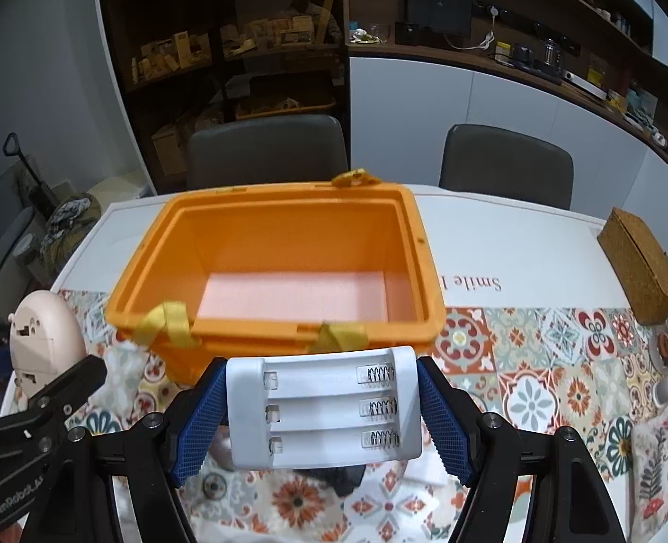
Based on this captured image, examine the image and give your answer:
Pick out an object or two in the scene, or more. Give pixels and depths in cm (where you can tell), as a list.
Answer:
- white battery holder (323, 410): 10.1 cm
- woven box (640, 268)

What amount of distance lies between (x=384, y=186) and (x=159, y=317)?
262 millimetres

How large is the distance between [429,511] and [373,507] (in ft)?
0.197

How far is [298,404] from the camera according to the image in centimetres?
10.2

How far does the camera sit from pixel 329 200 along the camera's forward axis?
321mm

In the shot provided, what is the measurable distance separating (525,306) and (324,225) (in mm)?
324

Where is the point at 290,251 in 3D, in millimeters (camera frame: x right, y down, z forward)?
(-57, -26, 378)

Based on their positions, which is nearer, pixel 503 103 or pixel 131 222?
pixel 131 222

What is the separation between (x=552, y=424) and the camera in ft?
0.825

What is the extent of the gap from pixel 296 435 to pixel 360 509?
0.215 meters

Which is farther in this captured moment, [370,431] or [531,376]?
[531,376]

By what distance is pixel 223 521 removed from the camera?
0.202 meters

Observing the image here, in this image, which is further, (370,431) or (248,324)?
(248,324)

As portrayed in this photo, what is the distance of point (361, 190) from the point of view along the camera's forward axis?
0.314 metres

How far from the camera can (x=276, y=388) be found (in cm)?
10.4

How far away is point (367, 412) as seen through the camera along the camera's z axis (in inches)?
3.99

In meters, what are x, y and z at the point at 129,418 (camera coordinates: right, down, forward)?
(-0.260, 0.185, 0.270)

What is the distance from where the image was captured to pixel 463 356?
329 millimetres
